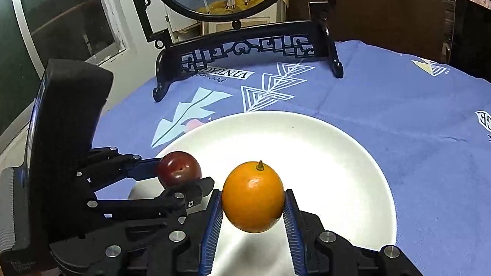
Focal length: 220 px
Query: What's the actual width across the smooth yellow-orange fruit at (252, 189)? Tell me briefly.
Result: 3.3 cm, roughly.
Query: If you stretched a string from the dark fruit at (178, 168) straight to the smooth yellow-orange fruit at (252, 189), how long would it be? Tell me briefly.
Result: Roughly 9.0 cm.
Query: Distance from camera: which is greater, the smooth yellow-orange fruit at (252, 189) or the dark fruit at (178, 168)? Tell me briefly.
Result: The dark fruit lies farther out.
